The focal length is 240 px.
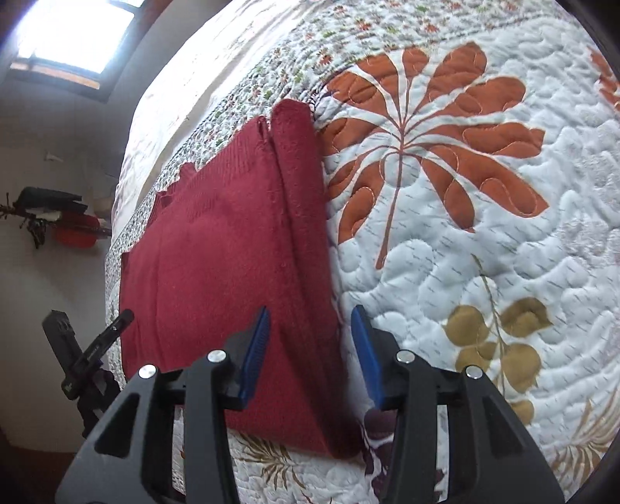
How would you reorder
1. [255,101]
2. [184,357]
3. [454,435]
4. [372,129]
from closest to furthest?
[454,435], [372,129], [184,357], [255,101]

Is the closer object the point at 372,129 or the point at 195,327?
the point at 372,129

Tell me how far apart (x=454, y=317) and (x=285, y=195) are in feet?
0.388

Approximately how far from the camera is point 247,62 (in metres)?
0.277

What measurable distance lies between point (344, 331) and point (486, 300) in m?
0.076

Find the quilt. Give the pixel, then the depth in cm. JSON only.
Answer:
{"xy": [485, 240], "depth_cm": 8.5}

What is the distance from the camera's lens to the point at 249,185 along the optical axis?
176mm

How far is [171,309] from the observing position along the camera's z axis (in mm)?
223

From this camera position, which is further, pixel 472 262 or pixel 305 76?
pixel 305 76

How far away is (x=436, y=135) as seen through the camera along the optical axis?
0.097 m

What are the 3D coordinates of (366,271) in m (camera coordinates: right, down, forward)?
(0.028, 0.008, 0.117)

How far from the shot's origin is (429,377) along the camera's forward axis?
0.211 feet

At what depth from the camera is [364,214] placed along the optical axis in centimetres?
11.8

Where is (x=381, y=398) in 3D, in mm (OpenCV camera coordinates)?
(23, 46, 65)

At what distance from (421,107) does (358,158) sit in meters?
0.049

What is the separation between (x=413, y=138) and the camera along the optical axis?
0.102 meters

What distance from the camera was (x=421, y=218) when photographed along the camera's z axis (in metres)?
0.100

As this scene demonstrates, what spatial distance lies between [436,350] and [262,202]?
0.451 feet
